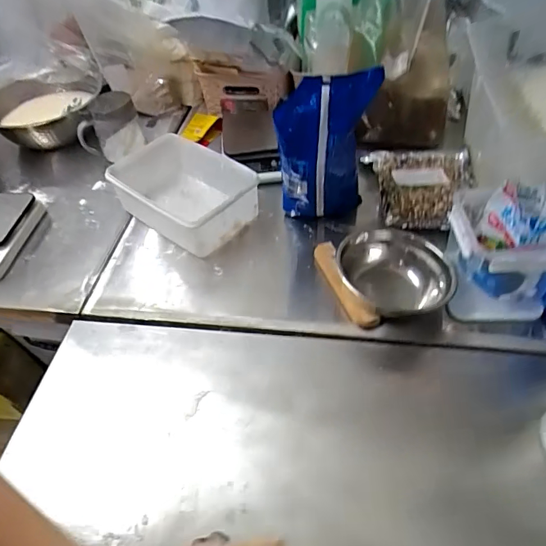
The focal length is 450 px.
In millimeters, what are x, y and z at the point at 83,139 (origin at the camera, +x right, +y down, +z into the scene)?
(-347, -245, 816)

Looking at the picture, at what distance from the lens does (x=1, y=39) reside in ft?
3.29

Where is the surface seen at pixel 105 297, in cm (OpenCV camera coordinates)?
(-23.9, 3.5, 63.6)

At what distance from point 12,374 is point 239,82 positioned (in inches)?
35.76

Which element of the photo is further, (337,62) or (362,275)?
(337,62)

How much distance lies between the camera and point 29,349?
3.861 feet

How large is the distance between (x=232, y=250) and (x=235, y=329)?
0.15 m

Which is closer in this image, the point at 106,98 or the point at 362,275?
the point at 362,275

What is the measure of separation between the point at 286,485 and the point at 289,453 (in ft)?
0.11

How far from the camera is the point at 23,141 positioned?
0.88 metres

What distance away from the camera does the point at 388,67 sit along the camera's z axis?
2.383ft

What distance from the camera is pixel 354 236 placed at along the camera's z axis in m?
0.59

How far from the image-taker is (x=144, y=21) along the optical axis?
0.89 m

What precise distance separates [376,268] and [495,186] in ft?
0.58

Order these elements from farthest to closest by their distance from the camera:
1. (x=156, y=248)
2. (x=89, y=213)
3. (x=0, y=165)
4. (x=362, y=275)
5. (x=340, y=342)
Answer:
(x=0, y=165)
(x=89, y=213)
(x=156, y=248)
(x=362, y=275)
(x=340, y=342)

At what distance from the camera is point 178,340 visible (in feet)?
1.93

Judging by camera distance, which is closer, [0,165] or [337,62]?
[337,62]

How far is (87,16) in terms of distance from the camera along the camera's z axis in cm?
84.7

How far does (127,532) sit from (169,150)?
0.57m

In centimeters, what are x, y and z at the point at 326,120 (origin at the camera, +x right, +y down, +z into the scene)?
(6.9, -19.9, 58.0)

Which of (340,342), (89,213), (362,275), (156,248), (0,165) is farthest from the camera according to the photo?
(0,165)

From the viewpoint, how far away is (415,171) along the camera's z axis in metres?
0.70

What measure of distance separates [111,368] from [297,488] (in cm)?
27.3
